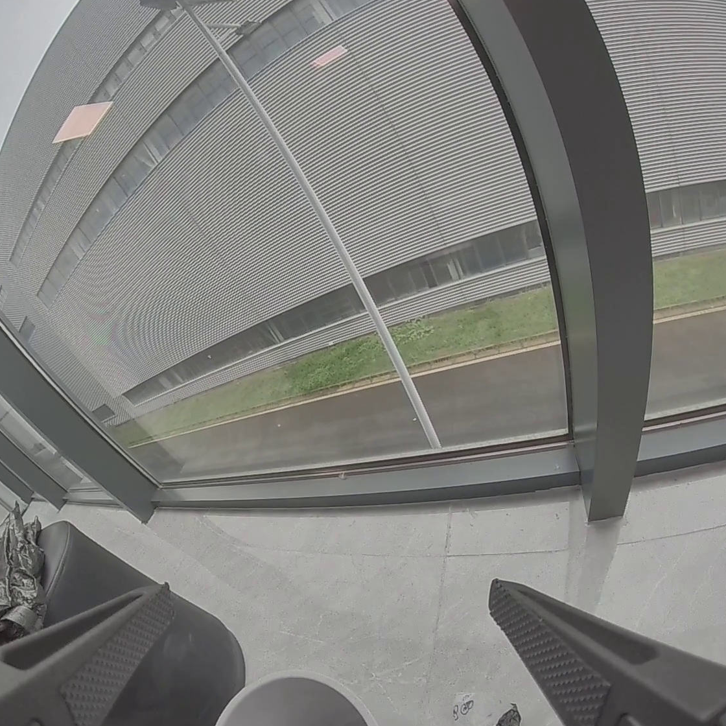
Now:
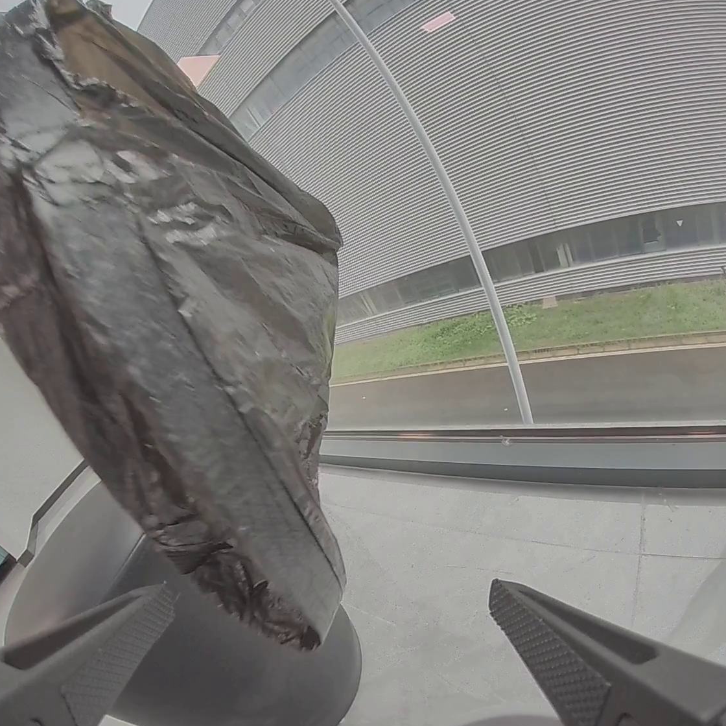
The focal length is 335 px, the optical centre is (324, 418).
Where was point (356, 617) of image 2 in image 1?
[239, 632]
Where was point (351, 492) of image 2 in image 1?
[233, 528]
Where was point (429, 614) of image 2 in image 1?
[290, 622]
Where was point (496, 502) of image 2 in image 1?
[338, 525]
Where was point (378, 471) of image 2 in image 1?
[253, 509]
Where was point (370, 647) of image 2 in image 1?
[250, 654]
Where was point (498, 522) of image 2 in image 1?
[339, 542]
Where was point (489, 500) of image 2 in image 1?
[333, 524]
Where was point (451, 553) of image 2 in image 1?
[304, 571]
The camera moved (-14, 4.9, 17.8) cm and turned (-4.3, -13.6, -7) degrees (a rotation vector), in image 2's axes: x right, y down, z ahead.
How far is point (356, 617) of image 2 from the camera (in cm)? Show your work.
Same point in image 1: (239, 632)
Lens distortion: too large to triangulate
Depth ≈ 57.1 cm
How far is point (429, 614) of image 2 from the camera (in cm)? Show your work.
Same point in image 1: (290, 622)
Lens distortion: too large to triangulate
Depth ≈ 50.3 cm
